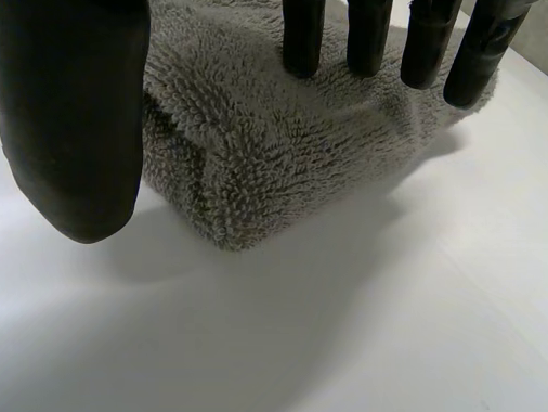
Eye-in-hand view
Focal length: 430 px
| distance from camera to the white desk @ <385, 352> | 23.7 cm |
| lens-to-spot at <214, 291> distance | 23.0 cm |
| the spot at <43, 320> distance from viewpoint | 20.2 cm |
| the spot at <504, 274> depth estimate | 29.7 cm |
